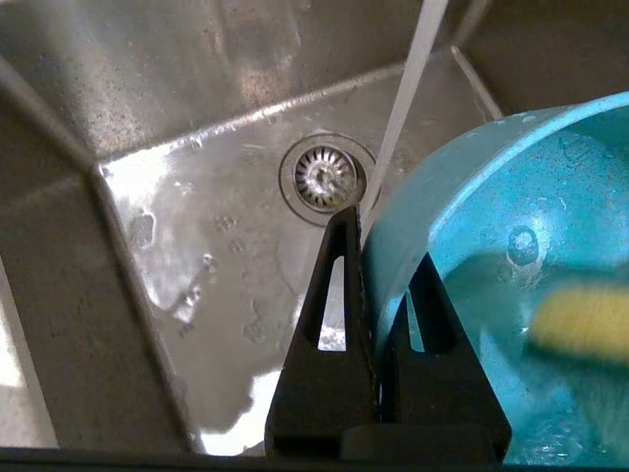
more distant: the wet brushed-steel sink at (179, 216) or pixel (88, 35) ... the wet brushed-steel sink at (179, 216)
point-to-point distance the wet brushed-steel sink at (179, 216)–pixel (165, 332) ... 12.0 cm
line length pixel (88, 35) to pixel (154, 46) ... 5.0 cm
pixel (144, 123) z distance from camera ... 43.5 cm
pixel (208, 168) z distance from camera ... 47.0 cm
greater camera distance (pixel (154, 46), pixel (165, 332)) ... pixel (165, 332)
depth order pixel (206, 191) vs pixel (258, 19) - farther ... pixel (206, 191)
